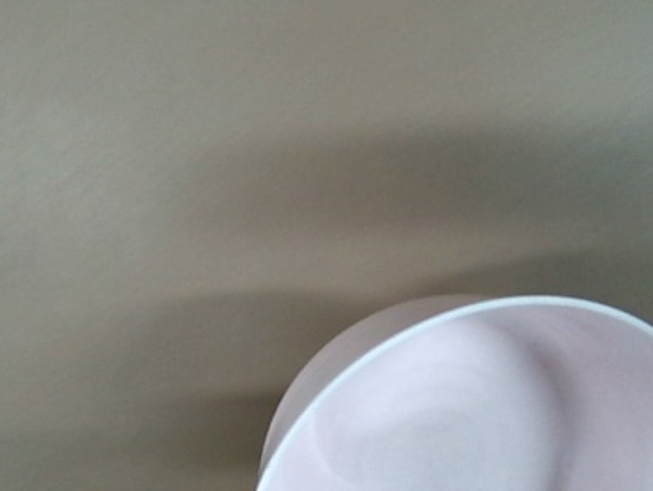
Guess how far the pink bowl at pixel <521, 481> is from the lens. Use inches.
8.1
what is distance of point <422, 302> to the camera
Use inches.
8.3
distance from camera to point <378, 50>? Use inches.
8.8
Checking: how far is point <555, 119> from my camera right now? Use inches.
9.1
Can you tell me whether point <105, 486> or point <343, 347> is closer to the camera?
point <343, 347>
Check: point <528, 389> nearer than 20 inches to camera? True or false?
True
